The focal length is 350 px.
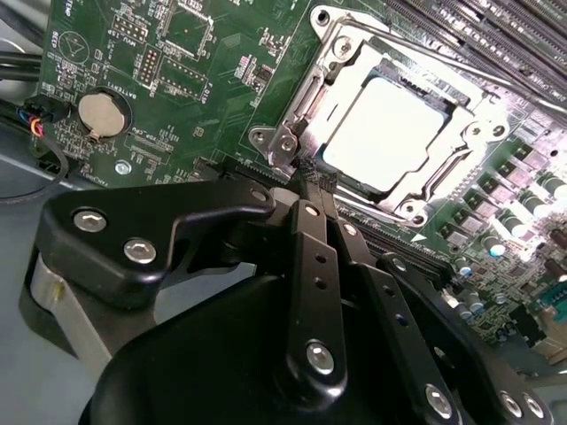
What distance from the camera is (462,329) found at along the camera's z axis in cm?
9.6

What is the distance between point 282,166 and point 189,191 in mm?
74

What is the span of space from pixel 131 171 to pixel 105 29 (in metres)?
0.06

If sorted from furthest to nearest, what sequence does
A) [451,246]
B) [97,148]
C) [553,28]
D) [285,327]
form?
[451,246] > [97,148] > [553,28] > [285,327]

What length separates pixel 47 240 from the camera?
69 millimetres

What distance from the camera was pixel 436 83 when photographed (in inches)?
5.74

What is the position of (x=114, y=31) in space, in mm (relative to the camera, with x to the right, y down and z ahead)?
(-68, -73, 141)

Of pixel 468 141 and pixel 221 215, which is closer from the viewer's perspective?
pixel 221 215

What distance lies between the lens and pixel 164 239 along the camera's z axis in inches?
3.06

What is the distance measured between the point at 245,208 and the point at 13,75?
0.14 m

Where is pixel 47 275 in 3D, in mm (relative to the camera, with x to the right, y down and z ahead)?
(-48, 13, 72)

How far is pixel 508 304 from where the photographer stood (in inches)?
8.57

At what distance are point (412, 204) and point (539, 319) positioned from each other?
12.4 cm

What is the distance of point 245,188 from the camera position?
0.369 feet

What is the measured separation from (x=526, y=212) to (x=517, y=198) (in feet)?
0.03

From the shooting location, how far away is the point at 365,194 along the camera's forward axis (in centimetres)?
17.4

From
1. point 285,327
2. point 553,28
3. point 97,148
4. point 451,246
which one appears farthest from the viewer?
point 451,246

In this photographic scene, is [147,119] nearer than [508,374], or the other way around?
[508,374]

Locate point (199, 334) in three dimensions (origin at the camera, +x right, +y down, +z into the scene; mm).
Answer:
(-15, 23, 66)

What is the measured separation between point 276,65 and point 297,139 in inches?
1.27

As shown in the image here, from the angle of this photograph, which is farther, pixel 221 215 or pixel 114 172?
pixel 114 172

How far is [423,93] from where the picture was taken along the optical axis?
14.7cm

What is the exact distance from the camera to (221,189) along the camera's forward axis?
10.6 cm
